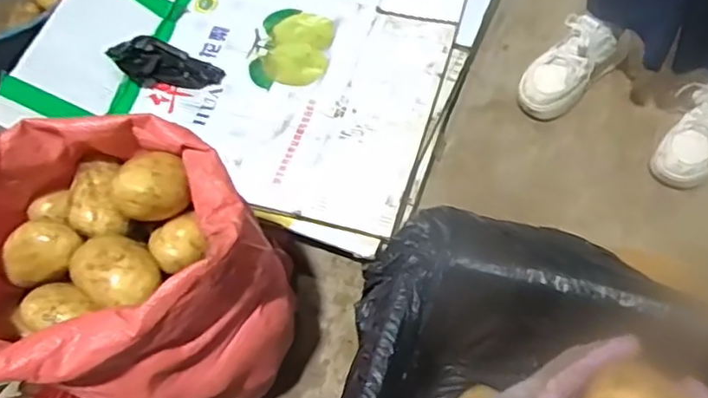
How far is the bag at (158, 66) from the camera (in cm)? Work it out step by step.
Opposite edges: (106, 53), (225, 74)
True span ≈ 20.0 cm
Span in pixels = √((225 - 106)² + (74 - 53)²) = 121 px
Focal length ≈ 610 px
Depth = focal length · true span / span in pixels = 610 · 20.0 / 121 = 100.8 cm
